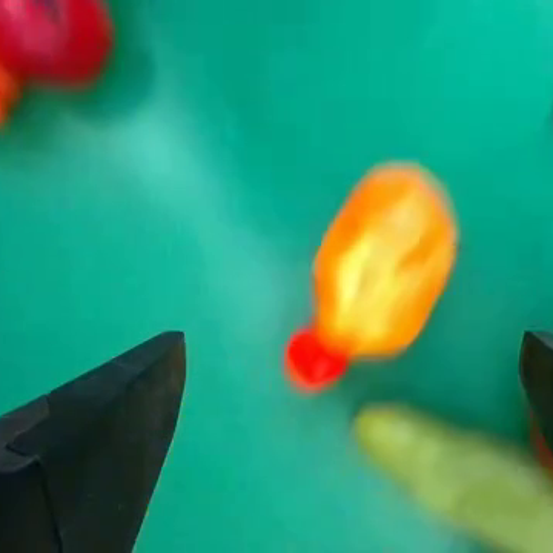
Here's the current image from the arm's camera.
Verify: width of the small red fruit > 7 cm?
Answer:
nope
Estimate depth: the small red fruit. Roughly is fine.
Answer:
25 cm
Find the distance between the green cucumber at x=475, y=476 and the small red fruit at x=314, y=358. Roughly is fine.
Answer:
9 cm
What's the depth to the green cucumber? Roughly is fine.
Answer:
22 cm
